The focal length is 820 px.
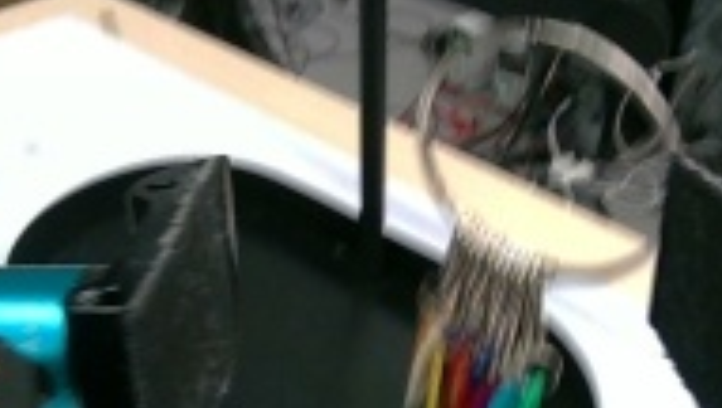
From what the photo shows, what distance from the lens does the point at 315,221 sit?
43.8cm

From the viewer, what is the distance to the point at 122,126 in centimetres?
55.0

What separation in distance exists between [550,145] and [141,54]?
1.18 metres

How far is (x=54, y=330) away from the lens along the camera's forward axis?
8.3 cm

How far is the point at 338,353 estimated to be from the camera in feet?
1.25

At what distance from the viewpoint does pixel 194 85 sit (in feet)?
1.95

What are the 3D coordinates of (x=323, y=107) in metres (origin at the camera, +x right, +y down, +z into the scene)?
(-0.026, -0.065, 0.574)

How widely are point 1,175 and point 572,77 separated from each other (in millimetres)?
1315

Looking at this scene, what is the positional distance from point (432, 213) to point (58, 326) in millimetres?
405

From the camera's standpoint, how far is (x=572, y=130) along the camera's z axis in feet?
5.50

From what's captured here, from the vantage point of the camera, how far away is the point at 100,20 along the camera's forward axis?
2.361 feet

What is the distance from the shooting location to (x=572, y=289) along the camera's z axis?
16.44 inches

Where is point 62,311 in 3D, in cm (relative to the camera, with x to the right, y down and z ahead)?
(-2.9, 1.1, 8.1)

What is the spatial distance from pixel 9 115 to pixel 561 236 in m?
0.37

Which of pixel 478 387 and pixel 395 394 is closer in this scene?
pixel 478 387

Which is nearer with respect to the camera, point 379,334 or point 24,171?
point 379,334
